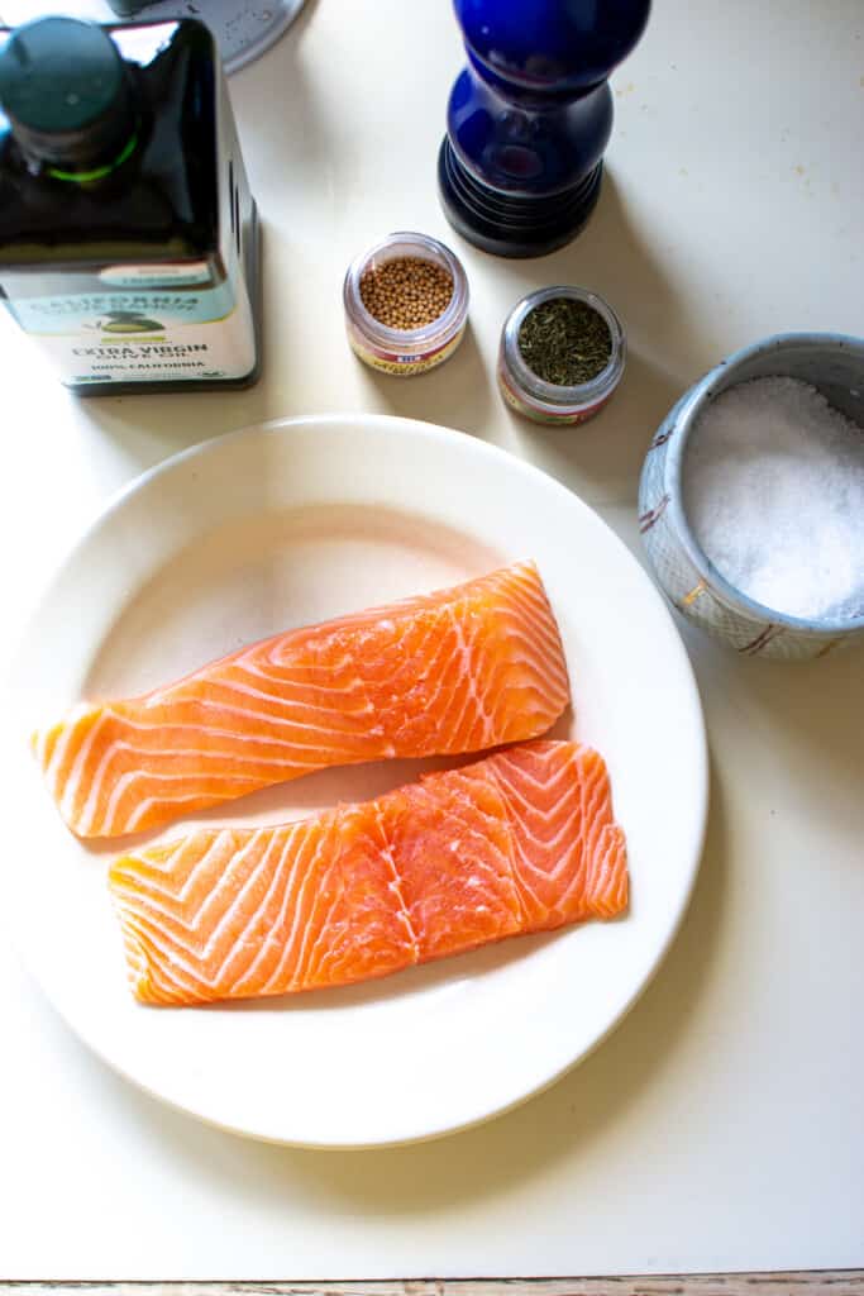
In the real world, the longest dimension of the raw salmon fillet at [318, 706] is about 19 centimetres.
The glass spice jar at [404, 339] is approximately 4 centimetres in width.
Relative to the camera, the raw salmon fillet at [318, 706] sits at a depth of 49 centimetres.
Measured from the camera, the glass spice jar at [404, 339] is 49 centimetres away.
